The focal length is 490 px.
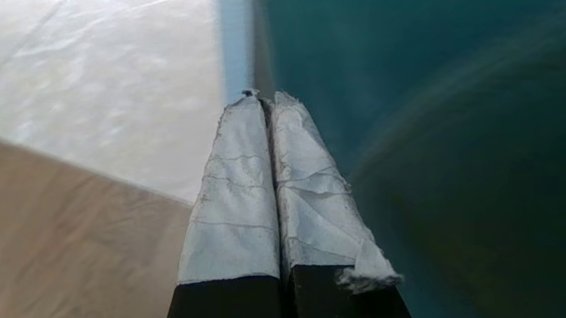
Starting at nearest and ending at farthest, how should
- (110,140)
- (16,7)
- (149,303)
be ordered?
1. (149,303)
2. (110,140)
3. (16,7)

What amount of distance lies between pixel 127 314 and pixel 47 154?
1.265 feet

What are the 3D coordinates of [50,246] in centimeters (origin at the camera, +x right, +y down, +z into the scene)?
(-41.8, 15.9, 84.9)

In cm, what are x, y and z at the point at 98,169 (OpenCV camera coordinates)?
(-36.7, 2.1, 94.6)

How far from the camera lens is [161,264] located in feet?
2.768

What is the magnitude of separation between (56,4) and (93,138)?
0.493m

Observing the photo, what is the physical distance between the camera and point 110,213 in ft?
2.930

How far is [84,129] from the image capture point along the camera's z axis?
1.002 m

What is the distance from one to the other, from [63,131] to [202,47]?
0.382m

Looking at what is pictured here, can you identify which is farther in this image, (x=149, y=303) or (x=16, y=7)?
(x=16, y=7)

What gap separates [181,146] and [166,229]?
0.187 m

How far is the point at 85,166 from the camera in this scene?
0.949 meters

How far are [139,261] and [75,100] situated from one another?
42.5cm

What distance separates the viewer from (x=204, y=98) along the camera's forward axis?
3.508 ft

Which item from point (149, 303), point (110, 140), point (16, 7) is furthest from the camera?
point (16, 7)

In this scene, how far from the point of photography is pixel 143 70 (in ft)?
3.644

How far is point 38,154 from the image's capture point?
37.71 inches

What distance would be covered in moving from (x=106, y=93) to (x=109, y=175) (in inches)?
8.85

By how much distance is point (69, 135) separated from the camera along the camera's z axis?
992 millimetres

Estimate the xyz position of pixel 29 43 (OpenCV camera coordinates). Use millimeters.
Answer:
(-632, -288, 1147)

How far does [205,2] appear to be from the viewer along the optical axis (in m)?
1.256
